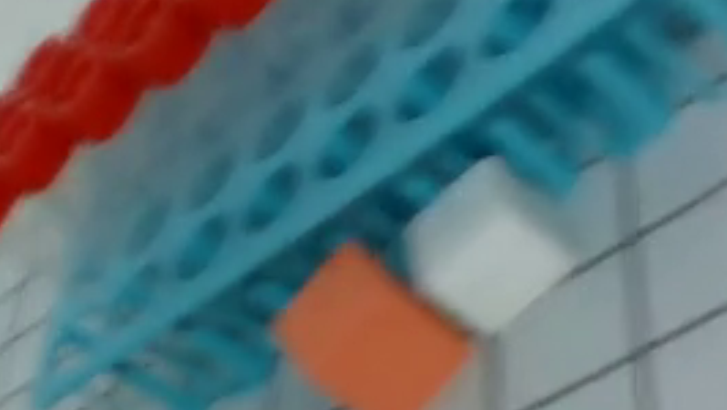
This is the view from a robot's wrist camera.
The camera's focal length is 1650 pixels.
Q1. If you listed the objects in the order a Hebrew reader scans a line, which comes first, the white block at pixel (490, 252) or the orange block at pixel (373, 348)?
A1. The white block.

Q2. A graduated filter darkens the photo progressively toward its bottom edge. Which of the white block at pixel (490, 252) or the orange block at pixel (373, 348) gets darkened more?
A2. The orange block.

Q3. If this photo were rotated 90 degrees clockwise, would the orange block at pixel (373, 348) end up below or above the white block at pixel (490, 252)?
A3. Above.

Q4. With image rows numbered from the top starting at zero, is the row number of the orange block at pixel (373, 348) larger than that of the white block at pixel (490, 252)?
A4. Yes.

